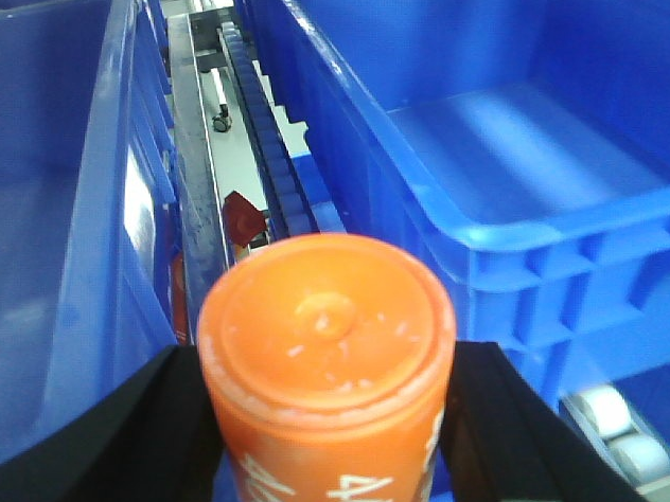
<question>how much further is pixel (x=462, y=91) than pixel (x=115, y=245) from the cam
Use inches. A rough figure will do.</question>
<answer>16 inches</answer>
<question>What distance separates pixel (x=30, y=226) from the camera, in inches? A rough figure will do.</question>
<answer>20 inches</answer>
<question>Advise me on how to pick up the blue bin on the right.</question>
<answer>Grip its rim on opposite sides and lift it level.</answer>
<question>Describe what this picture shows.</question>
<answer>A round-topped orange object with white markings is held between dark gripper fingers in the foreground, with blue plastic bins on either side and a narrow gap between them showing metal and dark strips and a small red object.</answer>
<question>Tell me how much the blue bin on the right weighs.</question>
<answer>I can't tell the bin's weight from a photo.</answer>
<question>Is the orange cylinder at pixel (x=327, y=325) in excess of 5 inches from the lens? Return a boolean.</question>
<answer>false</answer>
<question>Estimate the distance from the camera to pixel (x=346, y=292). Use inches. A rough figure will do.</question>
<answer>4 inches</answer>
